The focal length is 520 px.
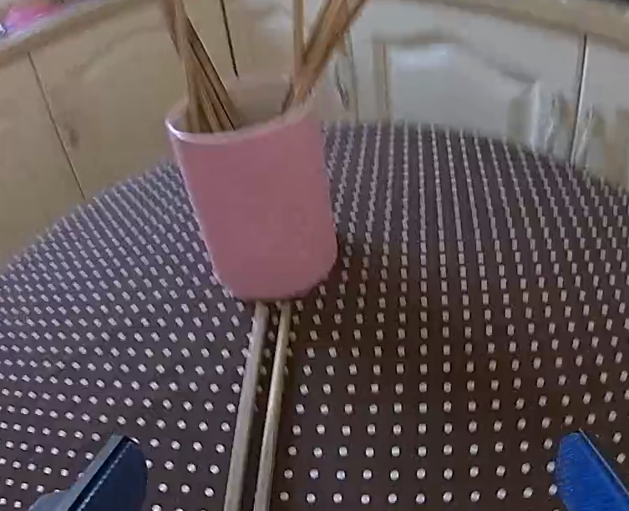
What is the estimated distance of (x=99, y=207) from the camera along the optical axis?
0.420 m

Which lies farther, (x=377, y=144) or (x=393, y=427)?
(x=377, y=144)

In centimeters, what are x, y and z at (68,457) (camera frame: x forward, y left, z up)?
(23.9, 13.3, -10.5)

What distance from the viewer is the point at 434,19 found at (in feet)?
2.151

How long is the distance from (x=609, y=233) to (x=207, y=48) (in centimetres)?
99.6

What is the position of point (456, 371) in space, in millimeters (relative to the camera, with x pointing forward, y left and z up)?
(250, -72, -59)

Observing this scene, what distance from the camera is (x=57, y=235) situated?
400 mm

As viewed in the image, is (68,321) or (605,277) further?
(68,321)

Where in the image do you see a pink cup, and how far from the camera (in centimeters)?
(261,203), 26.3 centimeters

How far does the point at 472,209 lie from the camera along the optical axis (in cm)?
34.8

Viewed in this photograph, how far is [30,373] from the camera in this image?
0.939 ft

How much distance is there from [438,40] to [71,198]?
798mm

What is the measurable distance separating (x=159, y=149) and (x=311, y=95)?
3.092 ft

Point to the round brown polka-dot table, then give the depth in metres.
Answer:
[515,361], 0.249 metres

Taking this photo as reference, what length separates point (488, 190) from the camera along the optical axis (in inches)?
14.29

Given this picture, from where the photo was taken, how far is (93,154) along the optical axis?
1017mm

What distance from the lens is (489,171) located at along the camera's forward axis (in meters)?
0.383

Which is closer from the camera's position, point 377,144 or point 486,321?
point 486,321

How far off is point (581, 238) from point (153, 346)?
11.08 inches
